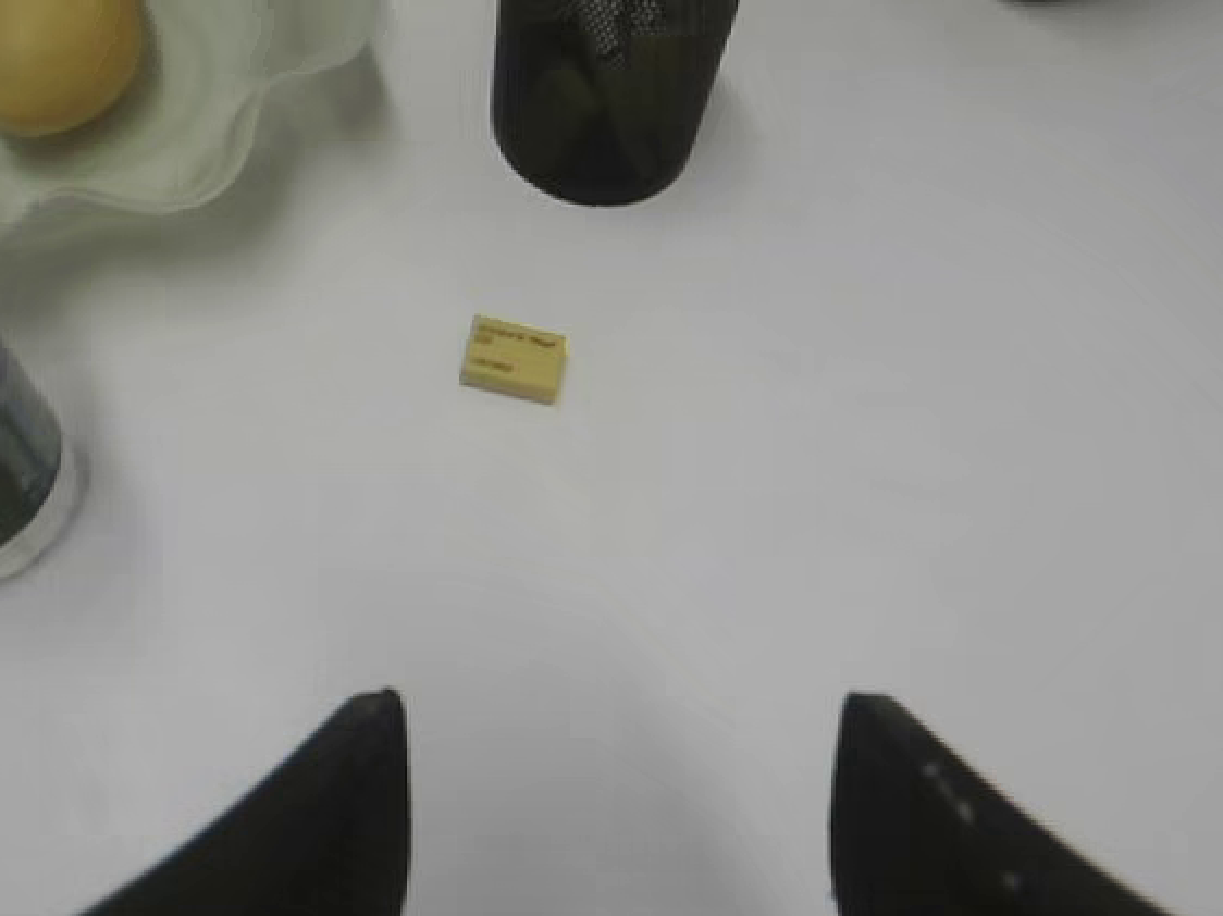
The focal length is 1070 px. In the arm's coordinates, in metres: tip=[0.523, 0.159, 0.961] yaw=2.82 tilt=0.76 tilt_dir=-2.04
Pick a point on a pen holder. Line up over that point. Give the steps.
Pen holder: at (608, 90)
Going straight down, the gripper lands at: (509, 862)
Gap right in the picture ≈ 0.020 m
Gap up in the picture ≈ 0.228 m
Picture right, in the arm's axes = (cos(yaw), sin(yaw)) = (cos(2.82), sin(2.82)) = (-0.949, 0.316)
Picture up, in the arm's axes = (-sin(yaw), cos(yaw)) = (-0.316, -0.949)
Move = gap right × picture right + gap up × picture up = 0.020 × (-0.949, 0.316) + 0.228 × (-0.316, -0.949) = (-0.091, -0.210) m
Target = tip + move = (0.523, 0.159) + (-0.091, -0.210) = (0.432, -0.051) m
Length of the move = √((-0.091)² + (-0.210)²) = 0.229 m
Lined up before moving (within 0.02 m)? 0.229 ≥ 0.02, so no
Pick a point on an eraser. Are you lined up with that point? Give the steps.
Eraser: at (514, 360)
Going straight down, the gripper lands at: (509, 862)
Gap right in the picture ≈ -0.005 m
Gap up in the picture ≈ 0.150 m
Picture right, in the arm's axes = (cos(yaw), sin(yaw)) = (cos(2.82), sin(2.82)) = (-0.949, 0.316)
Picture up, in the arm's axes = (-sin(yaw), cos(yaw)) = (-0.316, -0.949)
Move = gap right × picture right + gap up × picture up = -0.005 × (-0.949, 0.316) + 0.150 × (-0.316, -0.949) = (-0.043, -0.144) m
Target = tip + move = (0.523, 0.159) + (-0.043, -0.144) = (0.480, 0.015) m
Length of the move = √((-0.043)² + (-0.144)²) = 0.150 m
Lined up (within 0.02 m)? 0.150 ≥ 0.02, so no
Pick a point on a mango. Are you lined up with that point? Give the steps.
Mango: at (38, 53)
Going straight down, the gripper lands at: (509, 862)
Gap right in the picture ≈ -0.153 m
Gap up in the picture ≈ 0.227 m
Picture right, in the arm's axes = (cos(yaw), sin(yaw)) = (cos(2.82), sin(2.82)) = (-0.949, 0.316)
Picture up, in the arm's axes = (-sin(yaw), cos(yaw)) = (-0.316, -0.949)
Move = gap right × picture right + gap up × picture up = -0.153 × (-0.949, 0.316) + 0.227 × (-0.316, -0.949) = (0.073, -0.264) m
Target = tip + move = (0.523, 0.159) + (0.073, -0.264) = (0.596, -0.105) m
Length of the move = √(0.073² + (-0.264)²) = 0.274 m
Lined up (within 0.02 m)? 0.274 ≥ 0.02, so no
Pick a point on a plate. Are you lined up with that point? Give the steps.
Plate: at (194, 153)
Going straight down, the gripper lands at: (509, 862)
Gap right in the picture ≈ -0.107 m
Gap up in the picture ≈ 0.208 m
Picture right, in the arm's axes = (cos(yaw), sin(yaw)) = (cos(2.82), sin(2.82)) = (-0.949, 0.316)
Picture up, in the arm's axes = (-sin(yaw), cos(yaw)) = (-0.316, -0.949)
Move = gap right × picture right + gap up × picture up = -0.107 × (-0.949, 0.316) + 0.208 × (-0.316, -0.949) = (0.036, -0.231) m
Target = tip + move = (0.523, 0.159) + (0.036, -0.231) = (0.559, -0.072) m
Length of the move = √(0.036² + (-0.231)²) = 0.234 m
Lined up (within 0.02 m)? 0.234 ≥ 0.02, so no
